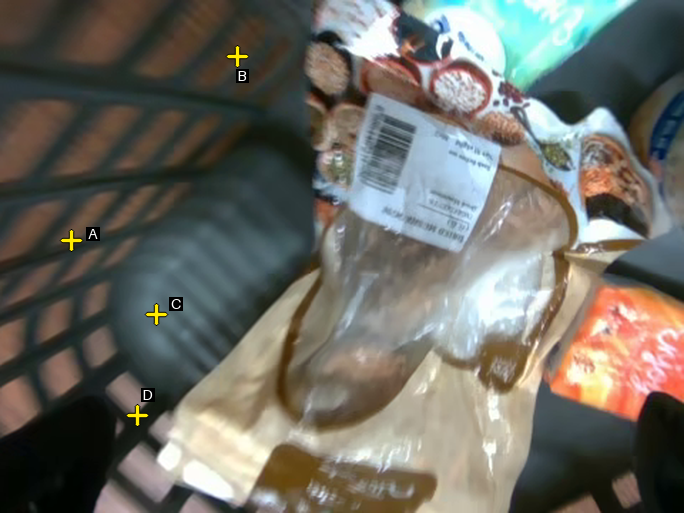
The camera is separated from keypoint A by 16.1 cm.
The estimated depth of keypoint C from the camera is 24.2 cm.
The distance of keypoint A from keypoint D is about 10.6 cm.
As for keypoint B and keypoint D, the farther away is keypoint D.
